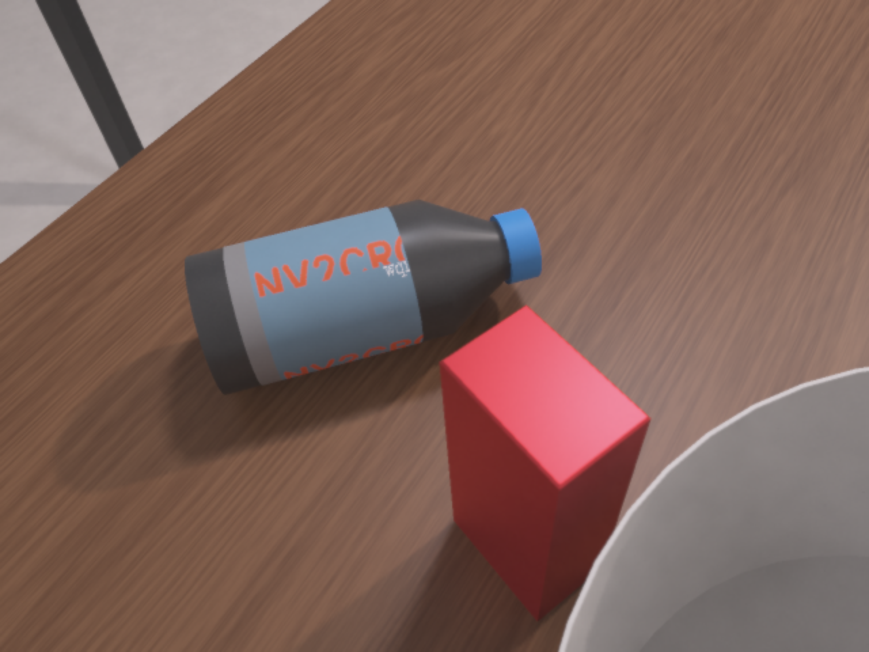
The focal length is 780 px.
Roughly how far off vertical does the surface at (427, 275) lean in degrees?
45
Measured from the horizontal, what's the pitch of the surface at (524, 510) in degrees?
90
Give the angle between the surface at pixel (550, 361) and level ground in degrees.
0
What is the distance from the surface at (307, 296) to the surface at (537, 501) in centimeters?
13.0
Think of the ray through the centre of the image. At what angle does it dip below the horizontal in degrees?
53
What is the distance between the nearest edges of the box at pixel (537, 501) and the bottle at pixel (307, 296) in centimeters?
5.8
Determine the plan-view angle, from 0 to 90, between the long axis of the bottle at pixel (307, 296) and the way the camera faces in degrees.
78
